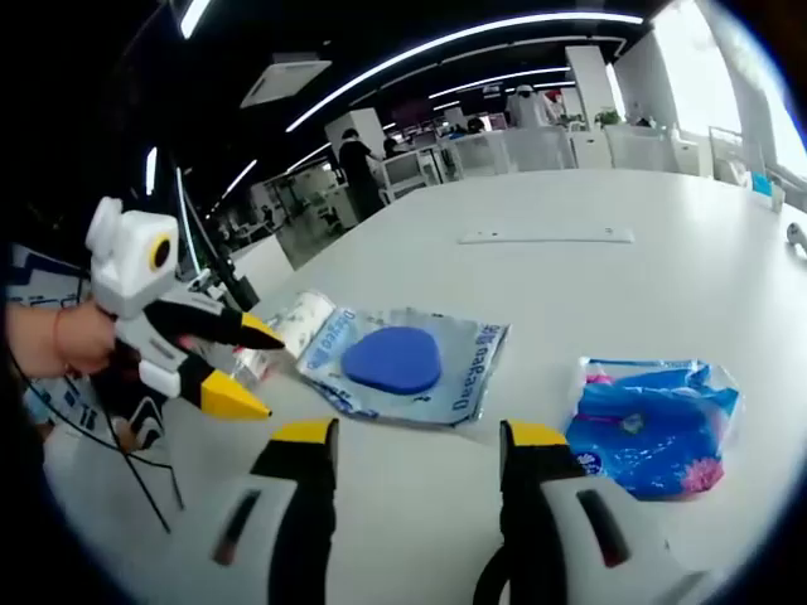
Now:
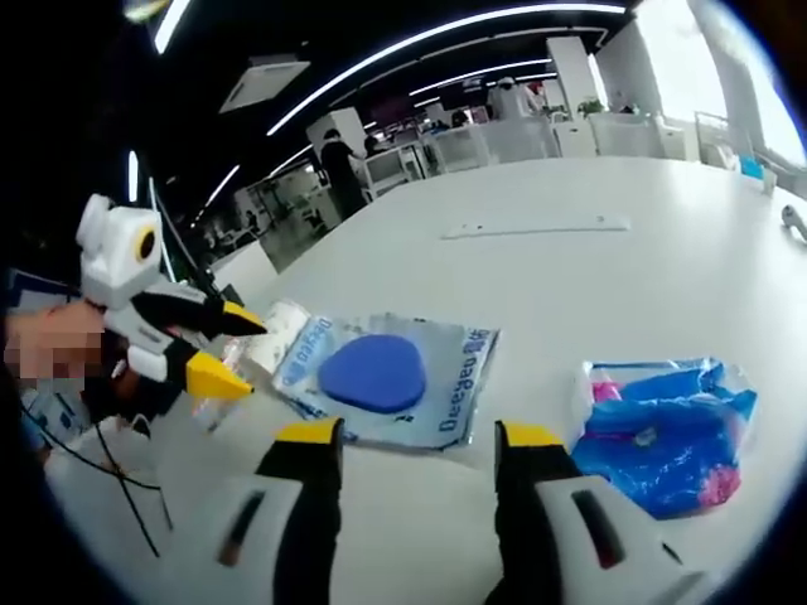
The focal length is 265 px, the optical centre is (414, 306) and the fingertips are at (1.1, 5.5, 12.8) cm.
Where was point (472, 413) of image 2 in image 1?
[483, 394]
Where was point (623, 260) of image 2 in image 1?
[627, 269]
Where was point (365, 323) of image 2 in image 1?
[386, 316]
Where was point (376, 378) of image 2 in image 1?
[395, 365]
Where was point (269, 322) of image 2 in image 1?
[296, 311]
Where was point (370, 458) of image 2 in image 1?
[386, 434]
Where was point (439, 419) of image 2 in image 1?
[452, 399]
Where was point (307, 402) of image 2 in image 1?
[330, 384]
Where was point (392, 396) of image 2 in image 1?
[410, 380]
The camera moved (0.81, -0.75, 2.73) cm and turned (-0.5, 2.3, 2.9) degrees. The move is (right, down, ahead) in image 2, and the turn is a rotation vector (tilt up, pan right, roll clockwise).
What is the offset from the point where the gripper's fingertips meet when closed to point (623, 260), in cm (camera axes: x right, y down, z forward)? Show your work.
Same point in image 1: (627, 269)
Lens distortion: too large to triangulate
Depth: about 22.7 cm
Right of the camera: about 23.7 cm
Down from the camera: about -5.2 cm
Offset = (right, down, depth) - fingertips = (23.7, -5.2, 22.7) - (1.1, 5.5, 12.8) = (22.6, -10.7, 9.9) cm
Is that point where the fingertips would close? no
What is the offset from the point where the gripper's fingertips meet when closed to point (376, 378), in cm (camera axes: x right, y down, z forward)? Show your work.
Same point in image 1: (395, 365)
Lens distortion: too large to triangulate
Depth: about 21.3 cm
Right of the camera: about -3.1 cm
Down from the camera: about 6.0 cm
Offset = (right, down, depth) - fingertips = (-3.1, 6.0, 21.3) - (1.1, 5.5, 12.8) = (-4.2, 0.5, 8.5) cm
Is that point where the fingertips would close? no
